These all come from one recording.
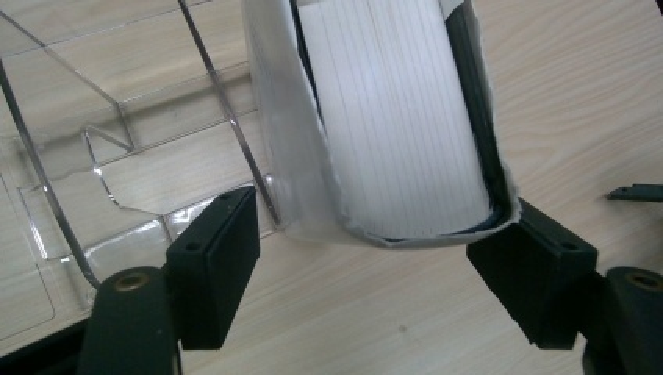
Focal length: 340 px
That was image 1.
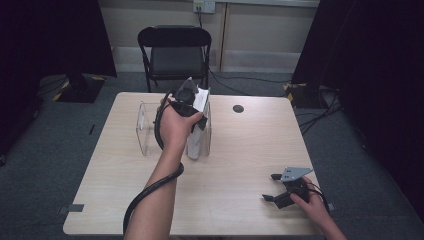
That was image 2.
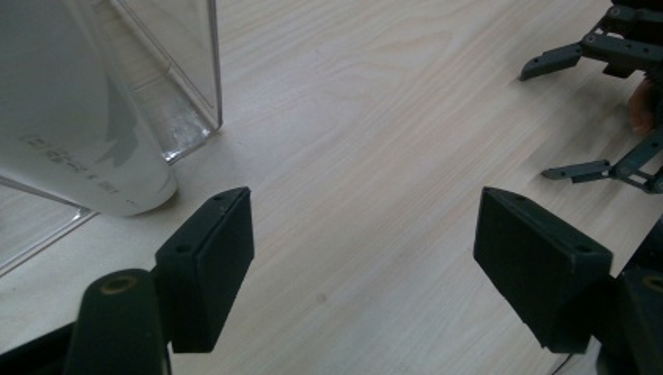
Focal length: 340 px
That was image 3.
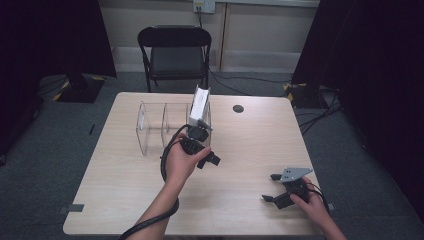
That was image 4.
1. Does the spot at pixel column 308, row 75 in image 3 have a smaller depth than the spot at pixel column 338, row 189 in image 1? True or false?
false
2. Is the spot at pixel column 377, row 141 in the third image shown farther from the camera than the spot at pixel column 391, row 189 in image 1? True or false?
true
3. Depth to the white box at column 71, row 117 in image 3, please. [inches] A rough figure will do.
3 in
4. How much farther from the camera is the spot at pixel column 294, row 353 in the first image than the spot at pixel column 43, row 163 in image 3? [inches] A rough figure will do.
7 in
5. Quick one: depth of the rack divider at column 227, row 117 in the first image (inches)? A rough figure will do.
11 in
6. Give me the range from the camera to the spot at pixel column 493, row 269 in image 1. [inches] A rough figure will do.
4 in
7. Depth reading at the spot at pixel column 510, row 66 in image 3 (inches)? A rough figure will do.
11 in
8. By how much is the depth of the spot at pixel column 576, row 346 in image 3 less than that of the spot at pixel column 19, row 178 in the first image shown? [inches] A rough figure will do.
7 in
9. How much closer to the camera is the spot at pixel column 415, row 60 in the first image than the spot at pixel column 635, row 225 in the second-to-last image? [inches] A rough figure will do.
8 in
